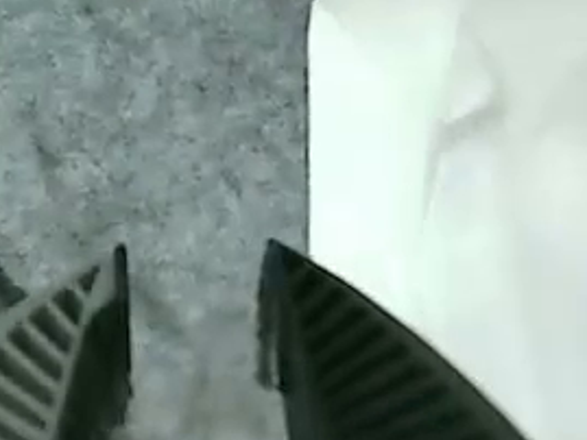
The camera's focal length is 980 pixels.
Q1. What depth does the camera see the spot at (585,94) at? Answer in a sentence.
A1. That's 18.6 centimetres.

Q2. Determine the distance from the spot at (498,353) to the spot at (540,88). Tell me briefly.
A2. Just about 5.5 centimetres.

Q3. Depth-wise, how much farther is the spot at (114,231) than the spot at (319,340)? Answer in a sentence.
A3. The gap is 7.6 centimetres.

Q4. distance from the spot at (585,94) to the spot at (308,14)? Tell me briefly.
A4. roughly 5.3 centimetres

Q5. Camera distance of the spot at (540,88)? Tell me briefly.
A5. Somewhere near 18.5 centimetres.

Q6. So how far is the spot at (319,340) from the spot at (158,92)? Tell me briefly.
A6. About 8.1 centimetres, straight-line.

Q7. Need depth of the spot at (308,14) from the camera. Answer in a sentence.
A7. That's 17.7 centimetres.

